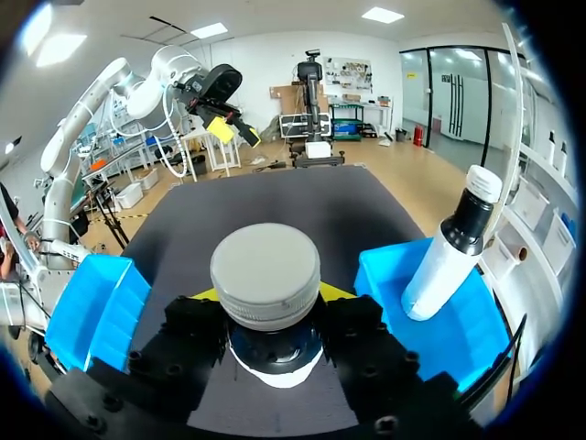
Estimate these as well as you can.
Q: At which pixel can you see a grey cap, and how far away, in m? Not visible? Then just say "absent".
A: (266, 267), 0.06 m
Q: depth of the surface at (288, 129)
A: 3.22 m.
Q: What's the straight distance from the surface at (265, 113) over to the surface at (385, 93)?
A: 2.83 m.
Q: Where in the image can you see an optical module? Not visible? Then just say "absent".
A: absent
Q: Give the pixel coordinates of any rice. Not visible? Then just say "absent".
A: absent
